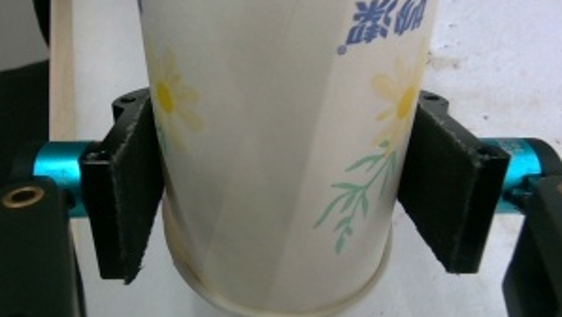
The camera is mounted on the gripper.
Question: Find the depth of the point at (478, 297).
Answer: 6.1 in

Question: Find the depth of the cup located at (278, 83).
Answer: 2.4 in

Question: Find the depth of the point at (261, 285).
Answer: 3.5 in

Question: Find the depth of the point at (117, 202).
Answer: 2.8 in

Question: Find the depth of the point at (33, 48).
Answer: 38.7 in

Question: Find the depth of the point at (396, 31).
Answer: 2.4 in

